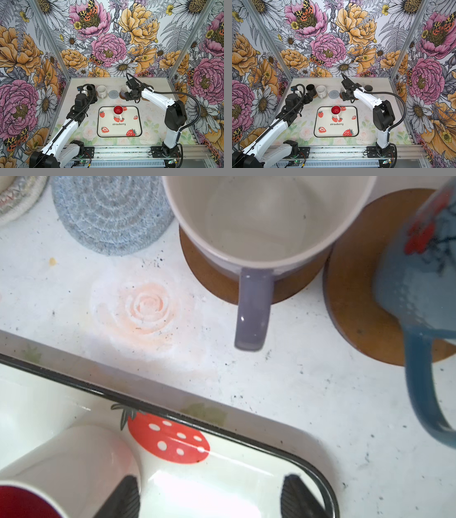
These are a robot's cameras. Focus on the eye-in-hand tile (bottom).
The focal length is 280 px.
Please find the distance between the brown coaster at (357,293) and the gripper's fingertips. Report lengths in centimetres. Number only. 15.8
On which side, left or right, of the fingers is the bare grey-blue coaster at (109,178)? left
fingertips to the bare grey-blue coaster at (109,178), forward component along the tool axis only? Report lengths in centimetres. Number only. 17.7
